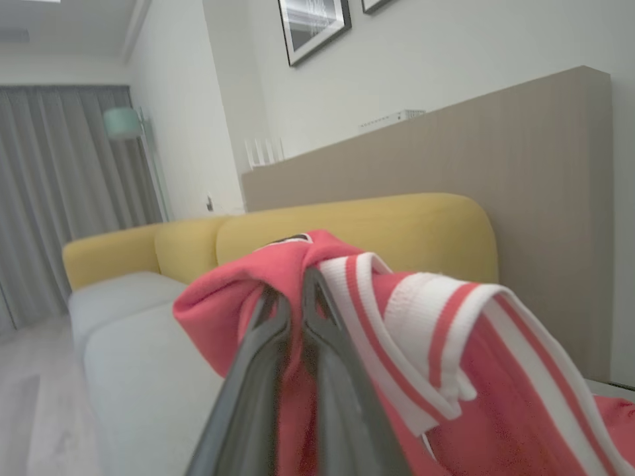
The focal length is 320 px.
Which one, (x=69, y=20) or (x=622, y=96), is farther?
(x=69, y=20)

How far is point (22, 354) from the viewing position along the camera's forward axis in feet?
6.248

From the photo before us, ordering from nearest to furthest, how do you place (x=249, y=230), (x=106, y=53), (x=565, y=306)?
1. (x=565, y=306)
2. (x=249, y=230)
3. (x=106, y=53)

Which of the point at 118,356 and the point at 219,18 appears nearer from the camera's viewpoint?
the point at 118,356

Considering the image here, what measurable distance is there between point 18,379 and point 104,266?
88.8 cm

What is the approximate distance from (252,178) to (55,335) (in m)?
1.940

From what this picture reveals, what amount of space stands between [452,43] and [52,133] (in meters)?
3.294

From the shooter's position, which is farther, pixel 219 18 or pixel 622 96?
pixel 219 18

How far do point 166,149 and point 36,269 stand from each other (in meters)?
1.589

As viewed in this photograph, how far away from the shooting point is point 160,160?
290.5 centimetres

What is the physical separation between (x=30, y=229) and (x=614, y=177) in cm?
373.5

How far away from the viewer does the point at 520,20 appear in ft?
3.131

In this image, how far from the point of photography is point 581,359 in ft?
2.501

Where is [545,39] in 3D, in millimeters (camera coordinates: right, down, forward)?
(625, -547, 922)

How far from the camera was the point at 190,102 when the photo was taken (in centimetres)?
209.4

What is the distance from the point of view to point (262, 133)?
1.917 meters

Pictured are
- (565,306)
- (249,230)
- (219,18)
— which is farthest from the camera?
(219,18)

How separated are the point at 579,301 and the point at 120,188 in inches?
139.33

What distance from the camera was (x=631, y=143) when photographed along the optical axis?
2.700ft

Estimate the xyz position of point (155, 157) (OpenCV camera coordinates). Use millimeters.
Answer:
(-1528, -763, 2976)

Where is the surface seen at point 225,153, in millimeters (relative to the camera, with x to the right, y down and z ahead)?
(-533, -495, 1867)

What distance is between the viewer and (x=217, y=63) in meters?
1.751

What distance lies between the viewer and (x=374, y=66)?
136.3 cm
